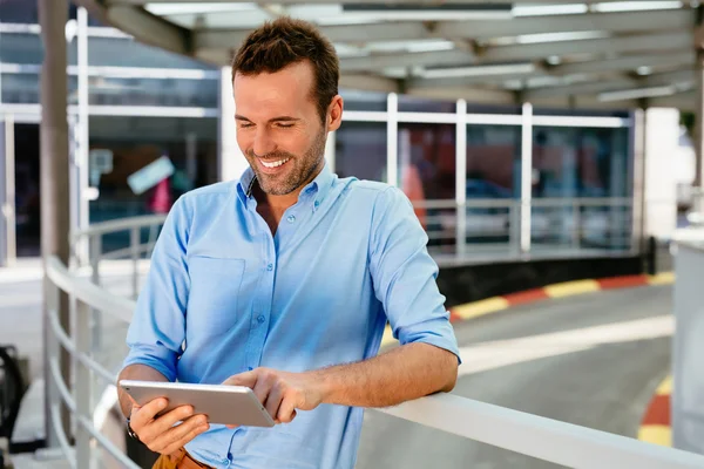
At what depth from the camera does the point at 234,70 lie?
5.07 ft

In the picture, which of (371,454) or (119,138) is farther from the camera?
(119,138)

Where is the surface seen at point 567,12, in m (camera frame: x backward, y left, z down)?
(-6.64, -1.60, -1.65)

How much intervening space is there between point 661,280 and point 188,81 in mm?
7032

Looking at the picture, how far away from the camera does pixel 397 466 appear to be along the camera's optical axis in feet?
16.1

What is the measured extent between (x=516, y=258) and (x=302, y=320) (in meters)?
9.97

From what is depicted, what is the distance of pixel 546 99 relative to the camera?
11.9 m

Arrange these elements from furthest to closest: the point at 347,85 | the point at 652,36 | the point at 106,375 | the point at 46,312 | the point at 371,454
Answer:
the point at 347,85 → the point at 652,36 → the point at 371,454 → the point at 46,312 → the point at 106,375

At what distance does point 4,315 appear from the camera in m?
8.67

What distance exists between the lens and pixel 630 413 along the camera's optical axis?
19.5 feet

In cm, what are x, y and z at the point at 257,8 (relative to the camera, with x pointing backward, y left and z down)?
(-655, 69, -165)

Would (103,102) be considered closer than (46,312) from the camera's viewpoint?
No

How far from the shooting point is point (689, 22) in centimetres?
650

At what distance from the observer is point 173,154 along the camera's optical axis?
1262 centimetres

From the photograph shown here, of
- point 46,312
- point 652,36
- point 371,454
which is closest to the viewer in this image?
point 46,312

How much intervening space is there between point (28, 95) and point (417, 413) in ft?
38.4

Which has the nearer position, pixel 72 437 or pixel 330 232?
pixel 330 232

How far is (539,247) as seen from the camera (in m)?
13.6

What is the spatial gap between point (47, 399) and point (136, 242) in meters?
2.16

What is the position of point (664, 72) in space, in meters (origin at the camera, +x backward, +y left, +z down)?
(-10.18, -3.56, -1.85)

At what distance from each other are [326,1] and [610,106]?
8.40 metres

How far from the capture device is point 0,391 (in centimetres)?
507

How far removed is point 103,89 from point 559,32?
292 inches
